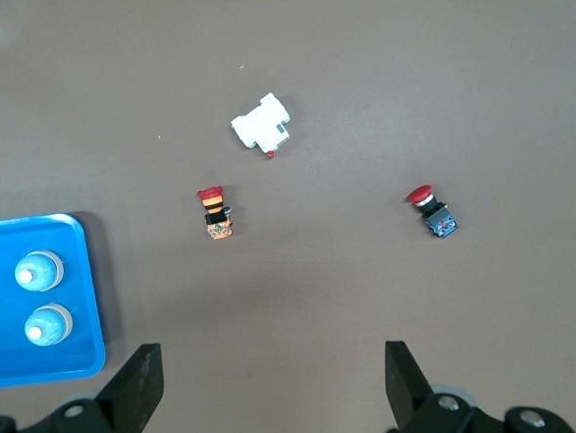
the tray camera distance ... 62.4 centimeters
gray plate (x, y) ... no gray plate visible
